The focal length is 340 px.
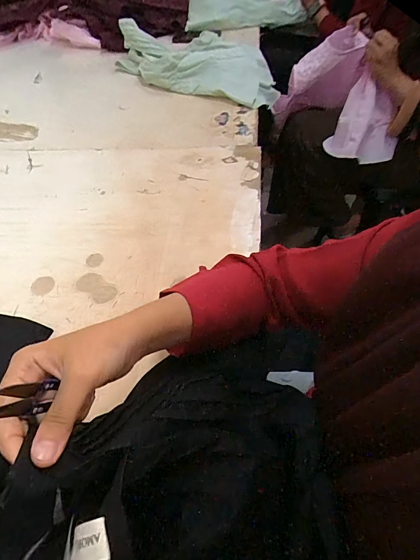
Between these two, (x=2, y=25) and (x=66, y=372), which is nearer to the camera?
(x=66, y=372)

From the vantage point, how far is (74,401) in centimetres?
21.9

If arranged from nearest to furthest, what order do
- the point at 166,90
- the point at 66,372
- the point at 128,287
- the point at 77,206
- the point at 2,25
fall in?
the point at 66,372 → the point at 128,287 → the point at 77,206 → the point at 166,90 → the point at 2,25

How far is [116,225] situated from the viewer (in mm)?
603

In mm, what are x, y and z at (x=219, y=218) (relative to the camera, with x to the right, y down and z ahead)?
(16, -106, 591)

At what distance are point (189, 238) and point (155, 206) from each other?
108mm

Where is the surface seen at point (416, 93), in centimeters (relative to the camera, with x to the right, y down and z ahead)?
(46.4, -42.0, 77.0)

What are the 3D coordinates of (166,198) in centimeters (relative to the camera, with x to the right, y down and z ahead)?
(-8.1, -15.0, 63.2)

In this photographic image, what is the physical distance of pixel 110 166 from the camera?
2.302 ft

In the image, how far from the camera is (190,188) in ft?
2.122

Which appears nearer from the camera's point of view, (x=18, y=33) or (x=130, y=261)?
(x=130, y=261)

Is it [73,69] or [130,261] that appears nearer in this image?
[130,261]

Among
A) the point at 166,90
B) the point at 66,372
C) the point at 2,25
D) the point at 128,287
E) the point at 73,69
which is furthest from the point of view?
the point at 2,25

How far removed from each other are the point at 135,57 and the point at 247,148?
57.7 centimetres

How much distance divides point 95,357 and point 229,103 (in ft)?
2.538

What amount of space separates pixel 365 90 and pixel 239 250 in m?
0.575

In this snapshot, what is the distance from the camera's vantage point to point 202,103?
85.0 centimetres

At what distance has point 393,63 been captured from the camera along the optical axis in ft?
2.451

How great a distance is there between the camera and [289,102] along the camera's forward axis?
971 mm

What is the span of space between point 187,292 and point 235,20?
112.6 centimetres

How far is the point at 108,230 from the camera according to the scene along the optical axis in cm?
59.5

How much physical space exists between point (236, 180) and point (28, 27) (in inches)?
44.52

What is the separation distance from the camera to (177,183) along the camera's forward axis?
26.10 inches
